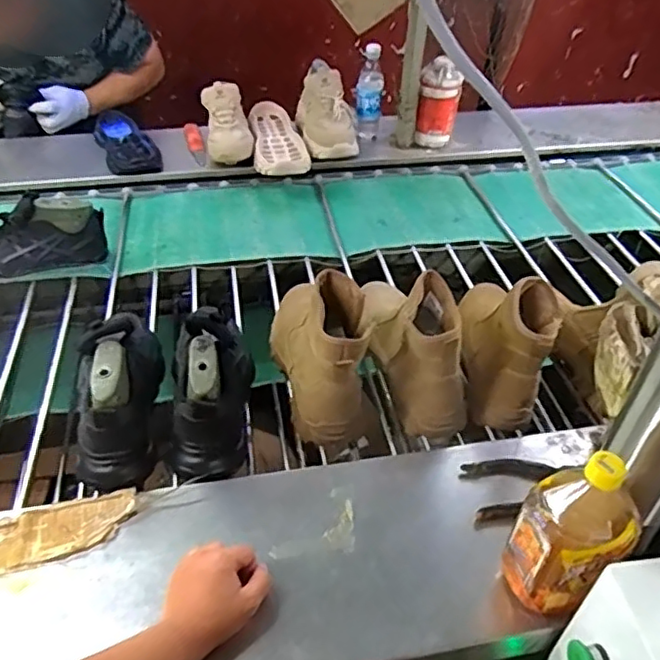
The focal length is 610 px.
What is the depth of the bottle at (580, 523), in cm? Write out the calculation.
Opposite edges: (626, 467), (509, 588)
Real size ≈ 16.0 cm
Size in pixels = √((626 − 509)² + (588 − 467)²) = 168 px
Depth = focal length × real size ÷ size in pixels = 610 × 16.0 ÷ 168 = 58.1 cm
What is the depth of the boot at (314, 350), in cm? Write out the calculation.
Opposite edges: (326, 268), (329, 454)
Real size ≈ 25.4 cm
Size in pixels = √((329 − 326)² + (454 − 268)²) = 186 px
Depth = focal length × real size ÷ size in pixels = 610 × 25.4 ÷ 186 = 83.3 cm
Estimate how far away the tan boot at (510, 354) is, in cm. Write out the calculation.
Opposite edges: (520, 279), (519, 428)
Real size ≈ 21.2 cm
Size in pixels = √((520 − 519)² + (428 − 279)²) = 149 px
Depth = focal length × real size ÷ size in pixels = 610 × 21.2 ÷ 149 = 86.8 cm
